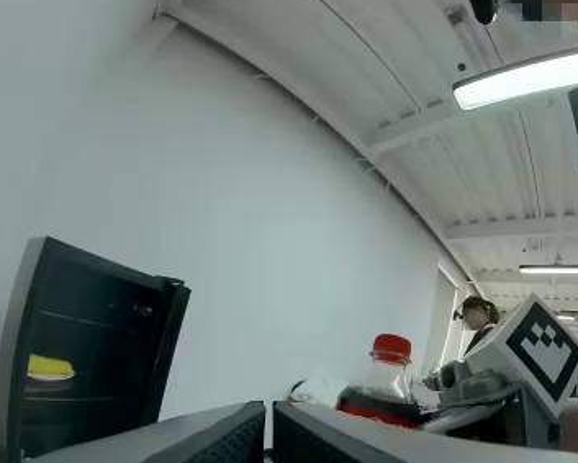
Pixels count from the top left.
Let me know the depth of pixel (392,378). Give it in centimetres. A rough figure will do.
15 cm, roughly.
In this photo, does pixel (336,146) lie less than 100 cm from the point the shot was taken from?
No.
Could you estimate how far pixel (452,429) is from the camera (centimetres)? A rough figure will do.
Maybe 10 cm.
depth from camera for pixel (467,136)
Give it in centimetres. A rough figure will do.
Estimated at 194 cm.
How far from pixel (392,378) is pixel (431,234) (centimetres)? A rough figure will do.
Roughly 360 cm.
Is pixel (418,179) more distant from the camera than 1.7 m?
Yes.
